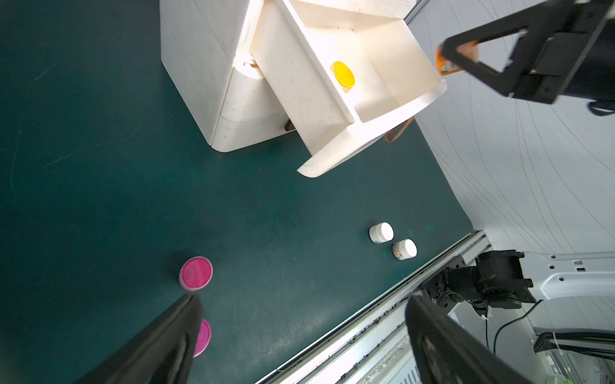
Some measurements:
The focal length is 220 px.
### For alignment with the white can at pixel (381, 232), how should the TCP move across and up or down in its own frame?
Right by 5.7 inches, down by 6.7 inches.

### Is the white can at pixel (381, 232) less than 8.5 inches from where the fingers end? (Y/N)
N.

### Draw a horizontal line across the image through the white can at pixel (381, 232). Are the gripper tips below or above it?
Below.

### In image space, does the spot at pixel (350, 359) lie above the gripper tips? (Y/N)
N.

